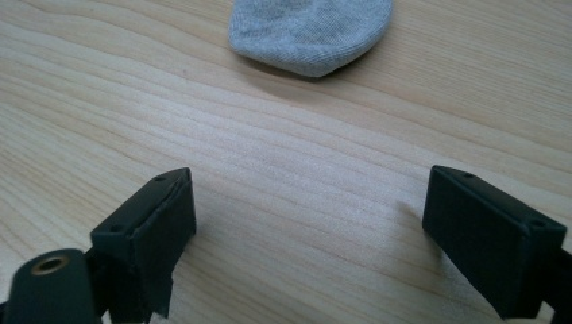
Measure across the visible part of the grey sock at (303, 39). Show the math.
Physical span ≈ 7.1 cm
Edges: (230, 39), (379, 39)
Span in the image = 379 - 230 = 149 px
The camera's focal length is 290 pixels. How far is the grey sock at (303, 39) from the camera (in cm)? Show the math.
Depth = focal length · physical span / span in the image = 290 · 7.1 / 149 = 13.8 cm
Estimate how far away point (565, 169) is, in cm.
11.3
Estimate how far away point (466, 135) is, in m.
0.121
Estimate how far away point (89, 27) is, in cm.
15.3
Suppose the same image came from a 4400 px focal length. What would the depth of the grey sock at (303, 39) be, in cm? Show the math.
Depth = focal length · physical span / span in the image = 4400 · 7.1 / 149 = 209.7 cm
